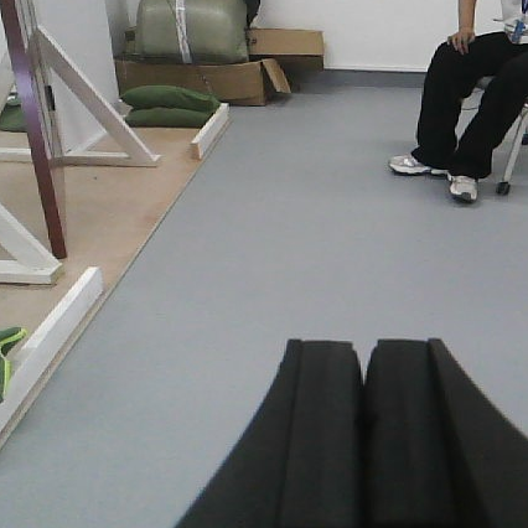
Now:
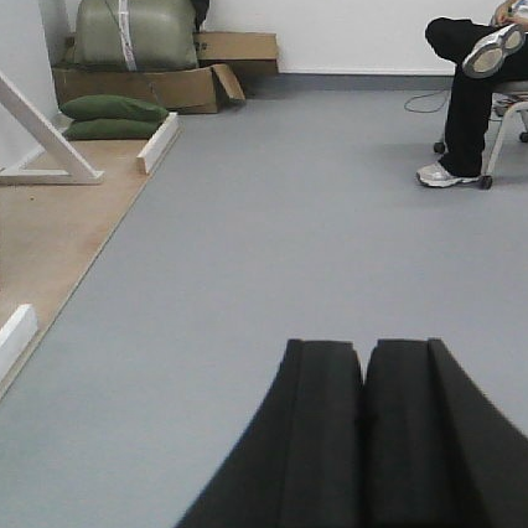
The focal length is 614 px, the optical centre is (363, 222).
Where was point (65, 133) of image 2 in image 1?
[125, 119]
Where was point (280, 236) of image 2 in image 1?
[322, 219]
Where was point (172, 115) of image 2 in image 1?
[224, 106]
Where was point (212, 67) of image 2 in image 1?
[261, 61]
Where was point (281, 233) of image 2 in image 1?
[323, 217]
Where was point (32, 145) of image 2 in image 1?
[97, 129]
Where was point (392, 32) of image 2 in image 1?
[435, 31]
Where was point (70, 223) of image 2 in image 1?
[129, 201]
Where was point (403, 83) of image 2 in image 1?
hidden
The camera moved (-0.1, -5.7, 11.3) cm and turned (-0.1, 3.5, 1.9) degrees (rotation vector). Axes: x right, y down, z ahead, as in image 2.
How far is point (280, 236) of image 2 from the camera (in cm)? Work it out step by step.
Match in image 1: (322, 219)
Lens distortion: small
Without the rotation = (322, 219) rotated by (0.1, -3.5, -1.9) degrees = (284, 220)
Parallax in y = 220 − 236 = -16 px
Pixels from centre = 220 − 222 = -2 px
Depth = (focal length × move down − pixels from centre × move ahead) / parallax = (614 × (-5.7) − (-2) × 11.3) / (-16) = (-3499.8 − (-22.6)) / (-16) = -3477.2 / (-16) = 217.3 cm
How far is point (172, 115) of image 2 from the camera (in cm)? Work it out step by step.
Match in image 1: (224, 106)
Lens distortion: small
Without the rotation = (224, 106) rotated by (0.1, -3.5, -1.9) degrees = (180, 108)
Parallax in x = 180 − 172 = 8 px, too small to triangulate
Depth ≈ 305.9 cm
